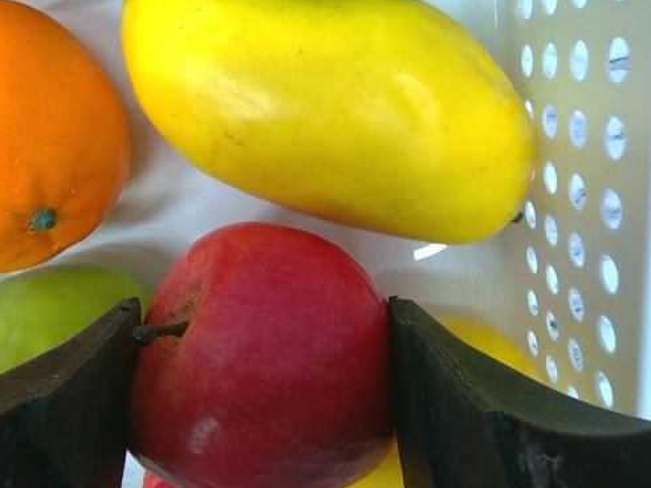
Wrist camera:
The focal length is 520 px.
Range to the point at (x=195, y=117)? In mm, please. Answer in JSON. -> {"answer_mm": 127}
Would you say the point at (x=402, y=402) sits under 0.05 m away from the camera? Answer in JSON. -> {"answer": false}
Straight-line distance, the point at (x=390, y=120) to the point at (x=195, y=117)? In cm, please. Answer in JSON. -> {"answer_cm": 4.7}
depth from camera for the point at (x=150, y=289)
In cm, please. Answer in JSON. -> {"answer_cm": 19.7}
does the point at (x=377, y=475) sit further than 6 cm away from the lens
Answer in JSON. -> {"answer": true}
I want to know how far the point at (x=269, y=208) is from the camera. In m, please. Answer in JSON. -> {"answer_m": 0.185}
